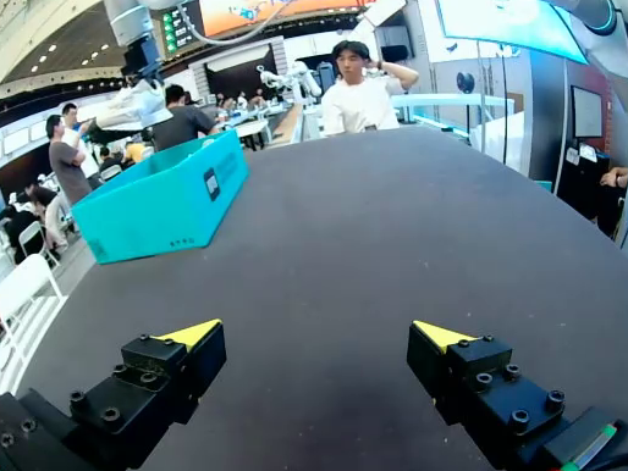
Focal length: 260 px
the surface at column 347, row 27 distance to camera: 211.2 in.
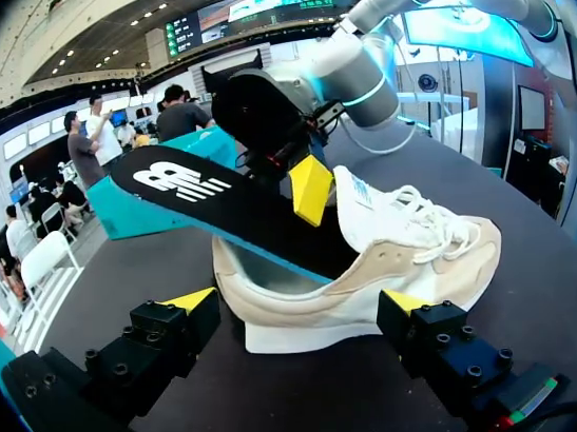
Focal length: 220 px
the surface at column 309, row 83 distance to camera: 10.2 in.
